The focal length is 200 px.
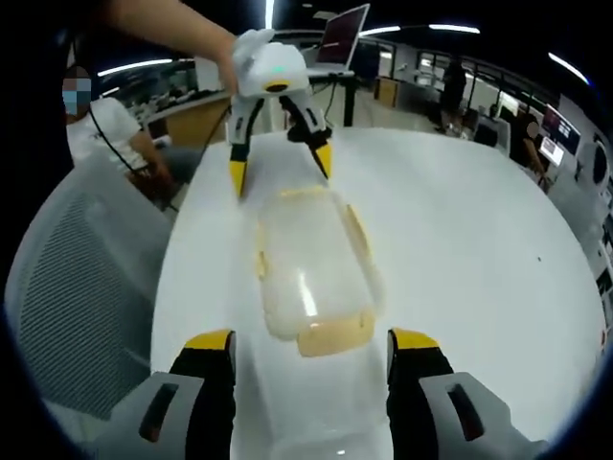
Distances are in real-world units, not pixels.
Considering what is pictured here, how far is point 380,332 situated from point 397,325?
18 millimetres

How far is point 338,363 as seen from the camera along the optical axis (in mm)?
139

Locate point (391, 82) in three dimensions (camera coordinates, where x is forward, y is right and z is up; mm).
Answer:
(3314, 1826, 3453)

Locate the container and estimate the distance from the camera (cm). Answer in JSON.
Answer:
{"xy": [311, 268], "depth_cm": 19.9}

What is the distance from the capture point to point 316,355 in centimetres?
14.4

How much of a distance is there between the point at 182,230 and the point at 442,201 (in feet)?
1.284

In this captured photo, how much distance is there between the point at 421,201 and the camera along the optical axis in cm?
27.3

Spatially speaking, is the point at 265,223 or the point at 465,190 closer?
the point at 265,223

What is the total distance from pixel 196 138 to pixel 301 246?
1854mm

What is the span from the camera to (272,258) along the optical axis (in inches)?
8.15

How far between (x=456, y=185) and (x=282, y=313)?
1.264 ft

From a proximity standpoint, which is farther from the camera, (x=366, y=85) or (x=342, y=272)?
(x=366, y=85)

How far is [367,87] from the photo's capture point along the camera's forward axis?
13.568 feet

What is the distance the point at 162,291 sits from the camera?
17.4 cm

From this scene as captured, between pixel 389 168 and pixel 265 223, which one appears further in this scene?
pixel 389 168

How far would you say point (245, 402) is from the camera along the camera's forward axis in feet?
0.376

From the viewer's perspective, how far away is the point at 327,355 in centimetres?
14.4

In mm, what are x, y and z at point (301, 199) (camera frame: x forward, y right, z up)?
(268, -12, 49)
